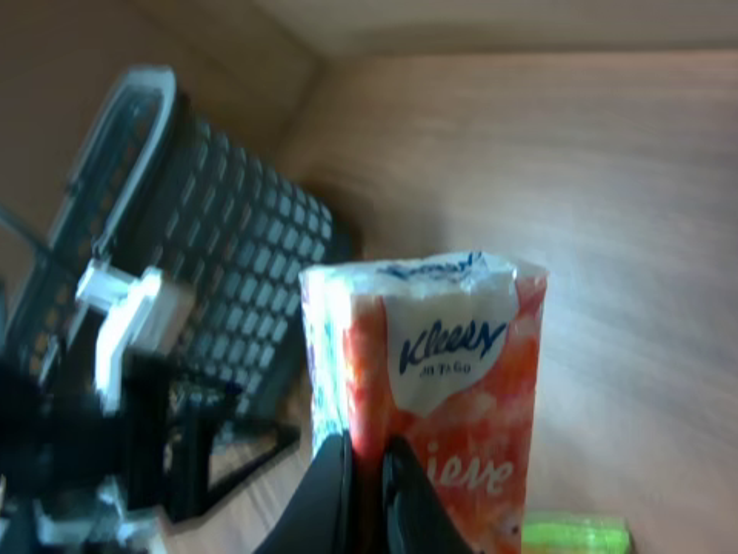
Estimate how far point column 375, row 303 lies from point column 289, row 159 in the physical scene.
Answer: Around 77.8 cm.
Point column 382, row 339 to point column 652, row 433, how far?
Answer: Best guess: 32.8 cm.
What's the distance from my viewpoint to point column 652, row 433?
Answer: It's 33.7 cm away.
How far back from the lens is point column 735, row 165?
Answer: Maybe 35.2 cm.
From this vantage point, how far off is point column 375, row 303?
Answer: Maybe 8.7 cm.
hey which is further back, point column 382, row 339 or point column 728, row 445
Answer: Looks like point column 728, row 445.
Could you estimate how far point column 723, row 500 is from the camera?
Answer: Somewhere near 30.0 cm.
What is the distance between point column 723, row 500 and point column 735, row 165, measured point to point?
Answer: It's about 22.6 cm.
